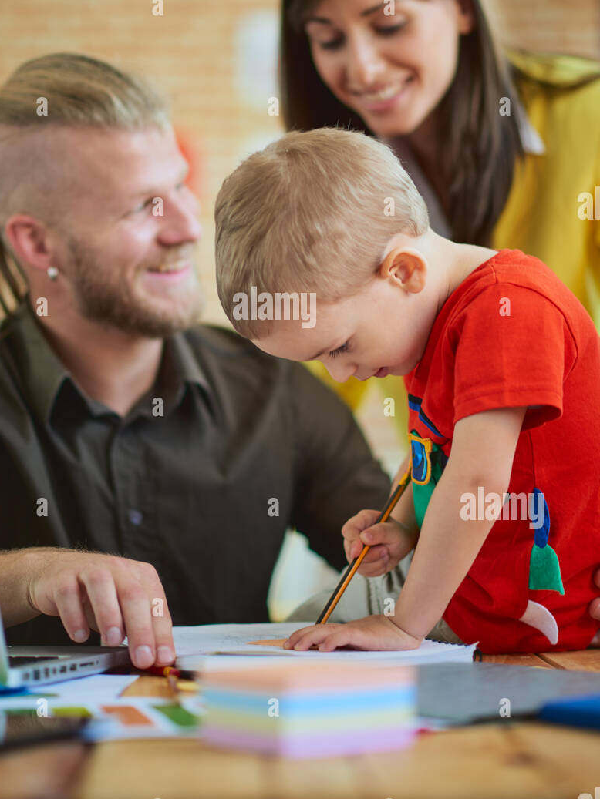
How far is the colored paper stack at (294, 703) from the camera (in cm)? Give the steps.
Endpoints: (200, 709), (416, 709)
Actual span ≈ 11.6 cm
Apparent span = 416 − 200 = 216 px
Focal length ≈ 990 px
Distance from the camera = focal length × actual span ÷ apparent span = 990 × 11.6 ÷ 216 = 53.2 cm
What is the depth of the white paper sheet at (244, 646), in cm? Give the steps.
Endpoints: (176, 654), (475, 646)
Actual span ≈ 26.7 cm
Apparent span = √((475 − 176)² + (654 − 646)²) = 299 px
Distance from the camera = focal length × actual span ÷ apparent span = 990 × 26.7 ÷ 299 = 88.4 cm
